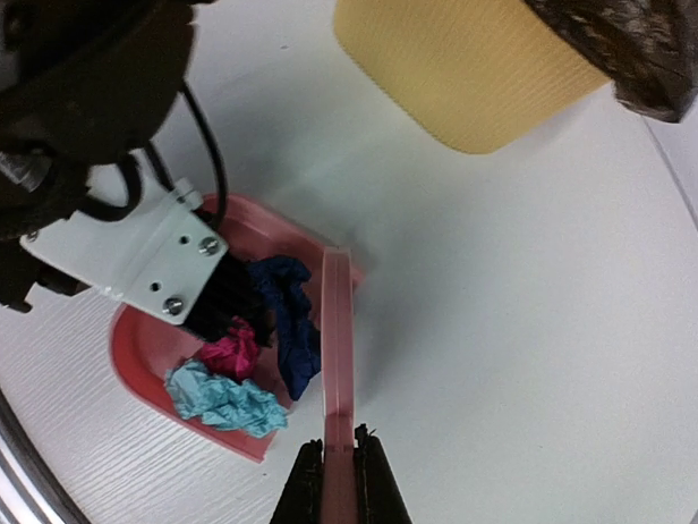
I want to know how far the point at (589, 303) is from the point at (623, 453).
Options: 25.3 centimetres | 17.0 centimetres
17.0 centimetres

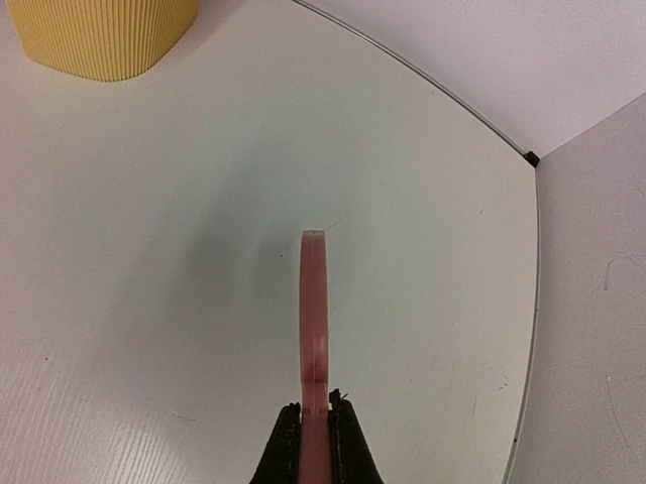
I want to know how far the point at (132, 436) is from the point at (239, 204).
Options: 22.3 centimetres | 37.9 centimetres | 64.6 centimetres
22.3 centimetres

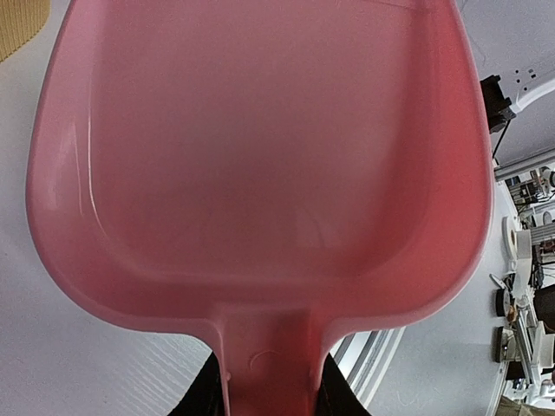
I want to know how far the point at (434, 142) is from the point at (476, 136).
1.8 centimetres

